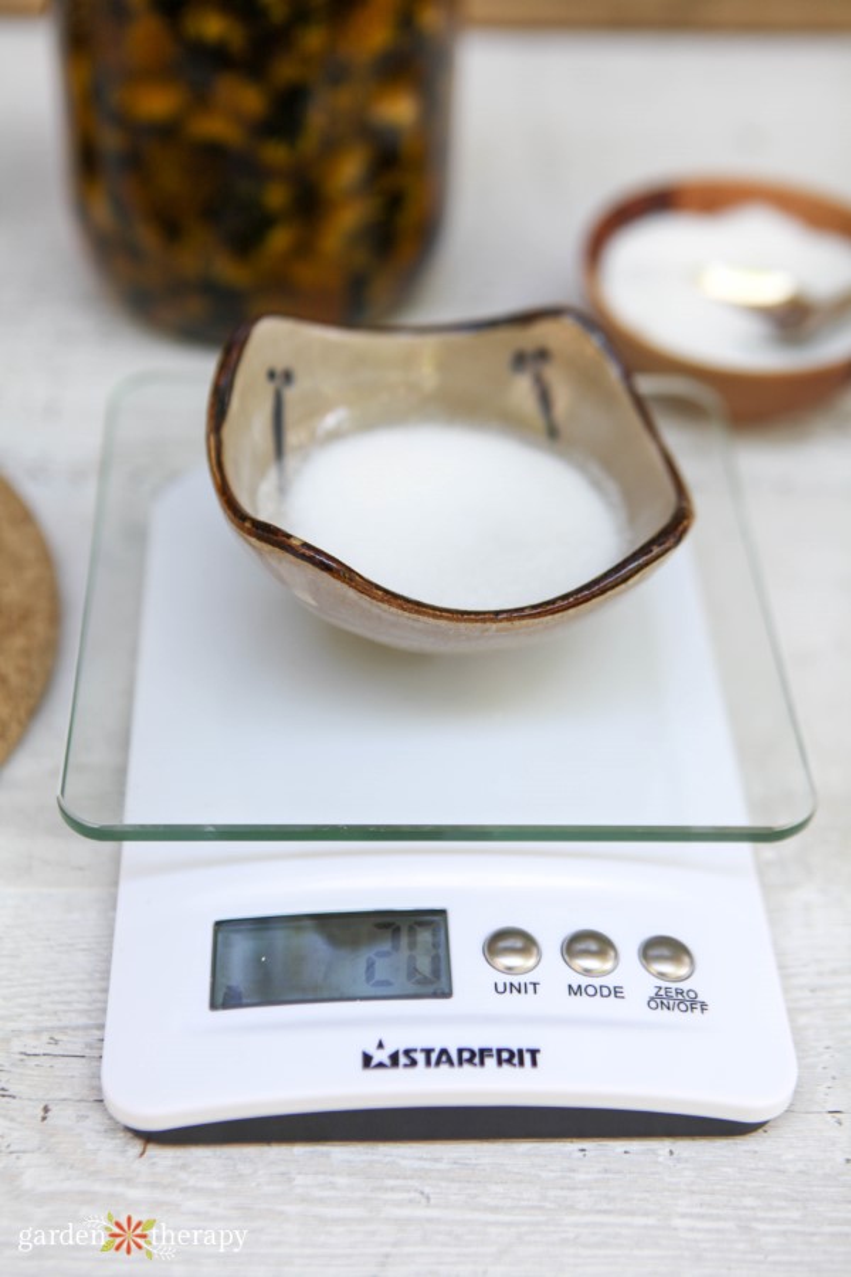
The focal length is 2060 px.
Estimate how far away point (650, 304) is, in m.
0.597
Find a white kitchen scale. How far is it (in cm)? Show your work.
Location: (429, 836)
Edges: (77, 717), (775, 966)
Apparent span = √((775 - 77)² + (966 - 717)²) = 741 px
Physical span ≈ 15.9 cm
Distance from the camera = focal length · physical span / apparent span = 2060 · 15.9 / 741 = 44.2 cm
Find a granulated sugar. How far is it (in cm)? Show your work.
Location: (451, 512)
Edges: (261, 487), (624, 538)
Apparent span = √((624 - 261)² + (538 - 487)²) = 367 px
Physical span ≈ 8.3 cm
Distance from the camera = focal length · physical span / apparent span = 2060 · 8.3 / 367 = 46.6 cm
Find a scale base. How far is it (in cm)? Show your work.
Location: (482, 1019)
Edges: (108, 1008), (777, 996)
Apparent span = √((777 - 108)² + (1008 - 996)²) = 669 px
Physical span ≈ 13.6 cm
Distance from the camera = focal length · physical span / apparent span = 2060 · 13.6 / 669 = 41.9 cm
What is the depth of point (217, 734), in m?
0.456
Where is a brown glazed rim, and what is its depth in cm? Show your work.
Location: (403, 600)
Edges: (207, 439), (692, 520)
Apparent span = √((692 - 207)² + (520 - 439)²) = 492 px
Physical span ≈ 10.2 cm
Distance from the camera = focal length · physical span / apparent span = 2060 · 10.2 / 492 = 42.7 cm
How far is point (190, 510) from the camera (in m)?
0.511
